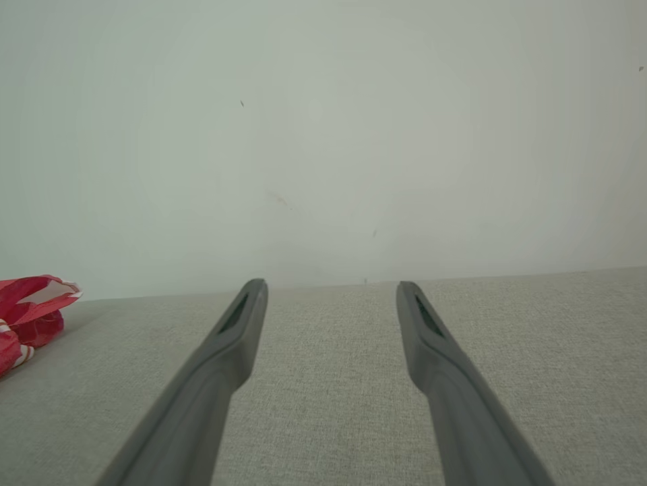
camera to point (422,333) distance pls
No need to be exact.
82 mm.
camera to point (300,100) distance pls
No need to be exact.
526 mm.
Depth estimate for point (275,239), please. No need to be exact.
622 mm.
How far off is point (224,179) from point (548,333)? No need to be exact.
536 mm.
